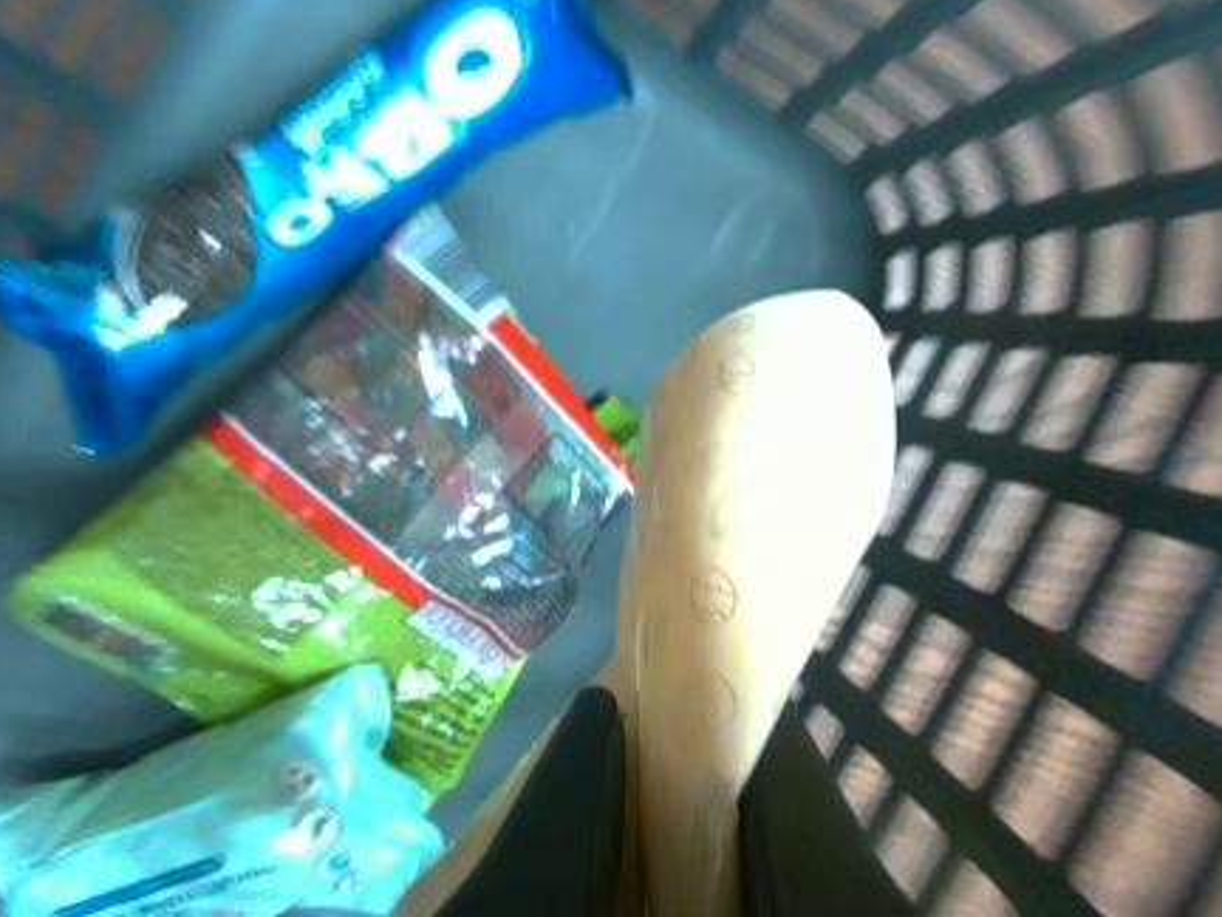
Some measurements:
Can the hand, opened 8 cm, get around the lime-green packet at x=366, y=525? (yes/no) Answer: No
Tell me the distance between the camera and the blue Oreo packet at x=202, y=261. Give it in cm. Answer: 28.4 cm
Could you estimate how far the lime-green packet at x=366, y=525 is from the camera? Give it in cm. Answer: 29.7 cm
